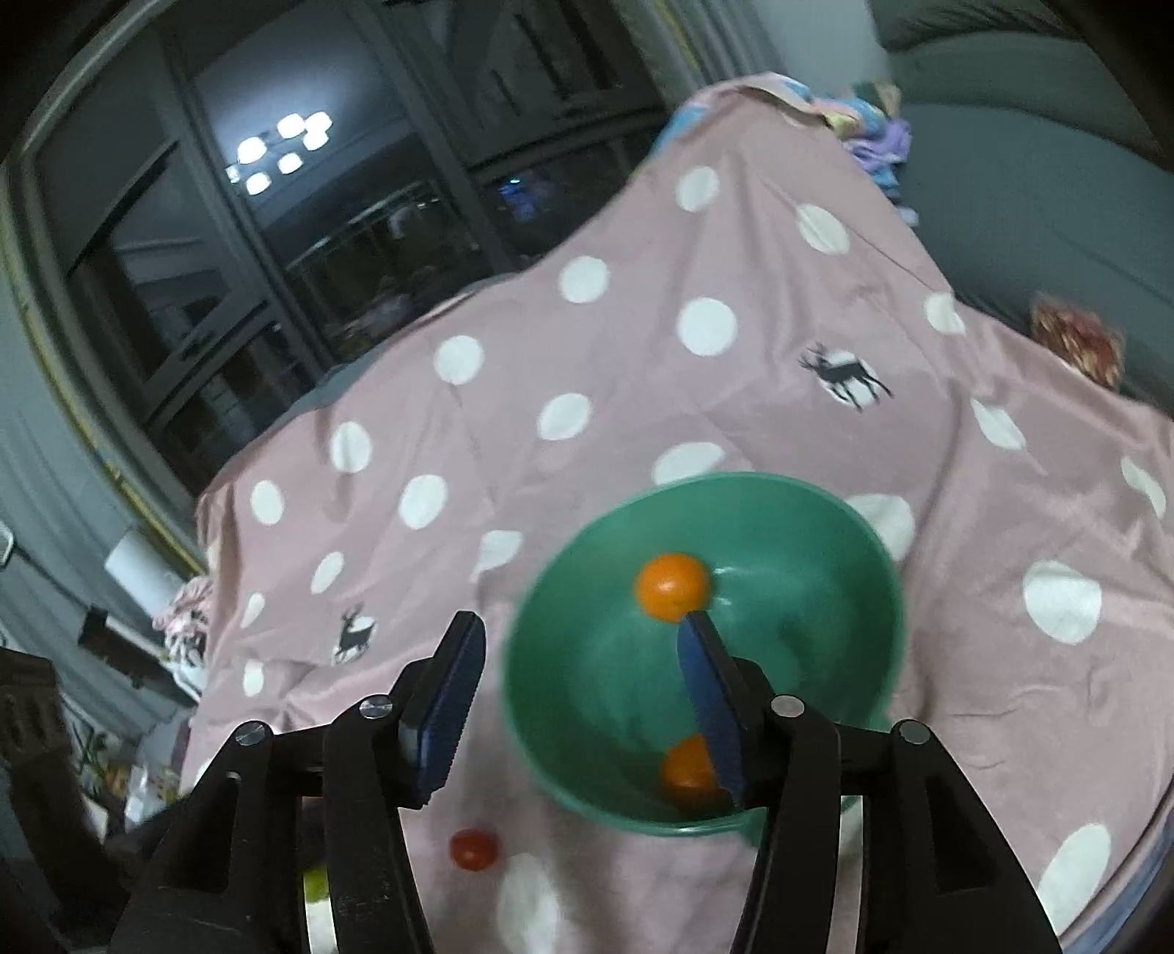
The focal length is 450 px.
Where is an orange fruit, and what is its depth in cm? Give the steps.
Location: (674, 581)
Edges: (639, 604), (705, 568)
Apparent size = √((705 - 639)² + (604 - 568)²) = 75 px
Real size ≈ 4.8 cm
Depth = focal length · real size / apparent size = 450 · 4.8 / 75 = 28.8 cm
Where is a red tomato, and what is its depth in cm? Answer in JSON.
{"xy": [470, 849], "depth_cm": 20.1}
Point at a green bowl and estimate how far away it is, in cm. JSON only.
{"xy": [805, 601], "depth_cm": 25.2}
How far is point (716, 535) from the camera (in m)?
0.286
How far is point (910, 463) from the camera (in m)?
0.302
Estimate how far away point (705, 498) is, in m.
0.277
